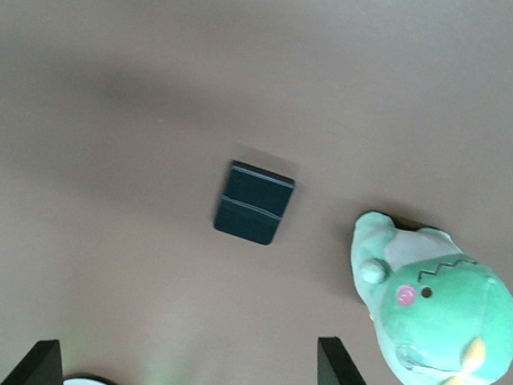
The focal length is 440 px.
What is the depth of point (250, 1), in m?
0.402
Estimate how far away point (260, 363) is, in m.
0.595
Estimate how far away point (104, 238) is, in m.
0.543
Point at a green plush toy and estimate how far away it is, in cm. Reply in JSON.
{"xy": [444, 315], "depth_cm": 32.4}
